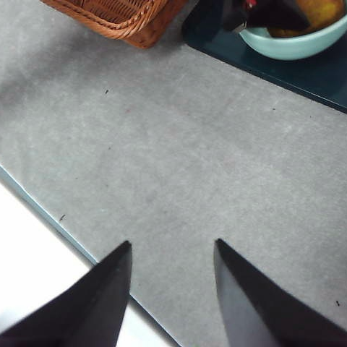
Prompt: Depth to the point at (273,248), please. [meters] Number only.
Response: 0.283

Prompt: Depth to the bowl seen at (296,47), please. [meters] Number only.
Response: 0.282

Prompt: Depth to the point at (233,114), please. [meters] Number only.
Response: 0.335

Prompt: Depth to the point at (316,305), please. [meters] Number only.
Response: 0.260

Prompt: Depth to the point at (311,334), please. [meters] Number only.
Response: 0.067

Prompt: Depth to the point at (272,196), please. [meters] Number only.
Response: 0.297

